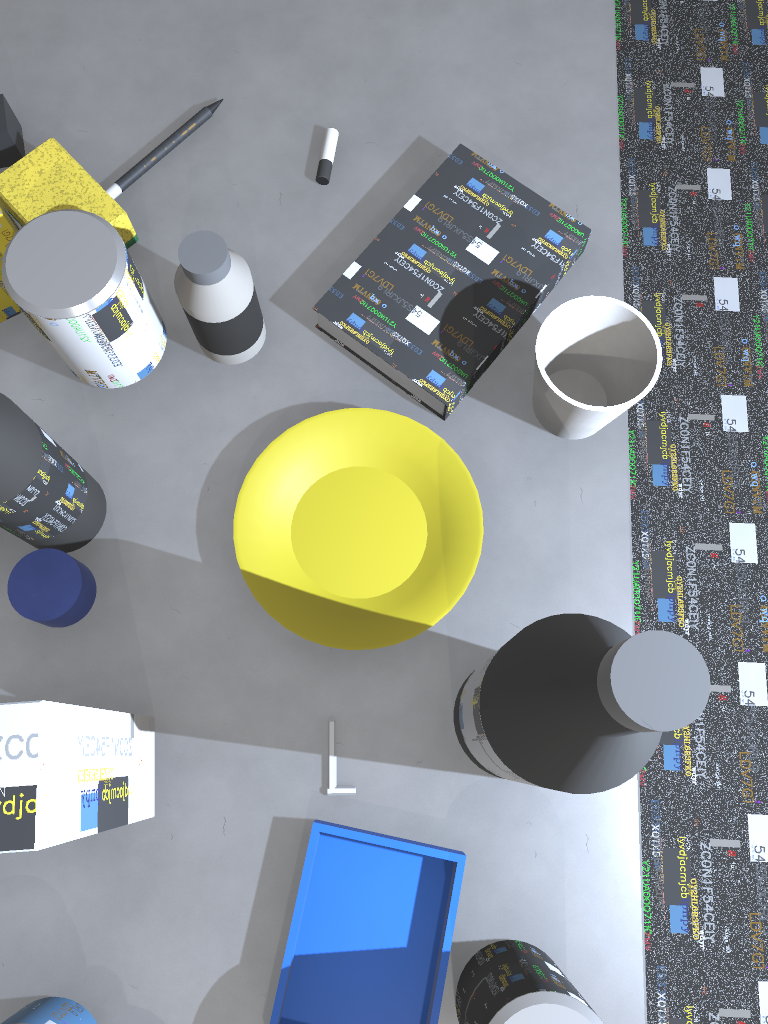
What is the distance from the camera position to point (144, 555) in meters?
0.58

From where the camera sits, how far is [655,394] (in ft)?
4.19

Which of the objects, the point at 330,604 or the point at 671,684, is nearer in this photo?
the point at 671,684

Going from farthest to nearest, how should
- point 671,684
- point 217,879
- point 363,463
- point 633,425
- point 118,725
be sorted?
1. point 633,425
2. point 363,463
3. point 217,879
4. point 118,725
5. point 671,684

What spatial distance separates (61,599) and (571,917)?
0.37 meters

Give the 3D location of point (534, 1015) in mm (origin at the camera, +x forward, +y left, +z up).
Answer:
(395, -69, -231)

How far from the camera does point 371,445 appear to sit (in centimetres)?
58.7

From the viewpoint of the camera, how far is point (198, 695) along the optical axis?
55.3cm

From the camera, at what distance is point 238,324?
1.855 ft

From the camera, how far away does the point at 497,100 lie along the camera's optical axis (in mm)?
675

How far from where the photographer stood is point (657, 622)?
118.7 centimetres

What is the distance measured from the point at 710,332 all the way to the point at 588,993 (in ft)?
3.41

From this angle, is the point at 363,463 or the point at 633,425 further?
the point at 633,425

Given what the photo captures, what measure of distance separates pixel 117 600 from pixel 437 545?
214 mm

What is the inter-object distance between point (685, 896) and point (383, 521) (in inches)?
31.54

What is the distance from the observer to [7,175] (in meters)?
0.62

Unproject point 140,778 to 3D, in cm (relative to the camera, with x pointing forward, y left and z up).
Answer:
(50.7, 14.3, -15.7)
